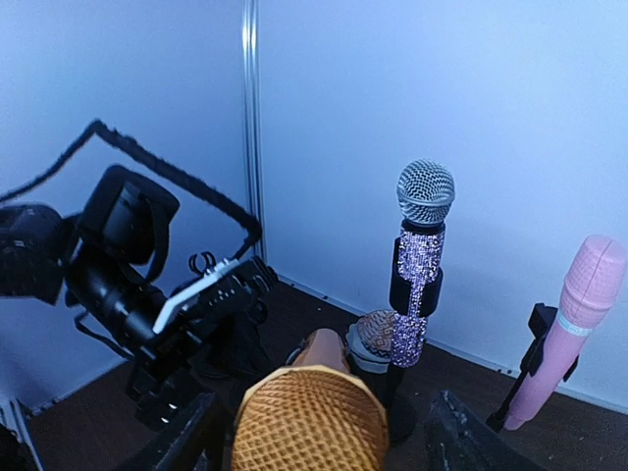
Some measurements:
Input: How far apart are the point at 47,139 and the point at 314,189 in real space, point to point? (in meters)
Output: ~0.56 m
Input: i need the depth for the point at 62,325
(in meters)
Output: Approximately 0.50 m.
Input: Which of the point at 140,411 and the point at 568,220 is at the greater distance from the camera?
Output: The point at 568,220, by depth.
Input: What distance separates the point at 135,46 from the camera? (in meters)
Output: Depth: 0.49 m.
